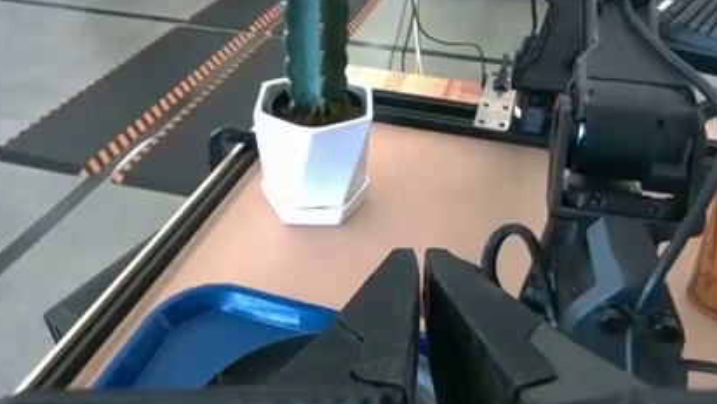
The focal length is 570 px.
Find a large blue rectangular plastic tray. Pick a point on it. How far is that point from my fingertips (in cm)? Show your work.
Where the fingertips would meet: pixel (420, 273), depth ≈ 11.0 cm
Large blue rectangular plastic tray: pixel (218, 319), depth ≈ 57.1 cm
Ahead = object depth - fingertip depth = 57.1 - 11.0 = 46.1 cm
Right of the fingertips ≈ -16.3 cm
Down from the fingertips ≈ 12.8 cm
Straight-line distance = √(ahead² + right² + down²) = √(46.1² + (-16.3)² + 12.8²) = 50.5 cm
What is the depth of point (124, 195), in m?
2.144
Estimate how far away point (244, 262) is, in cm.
64.9
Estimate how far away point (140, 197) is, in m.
2.135
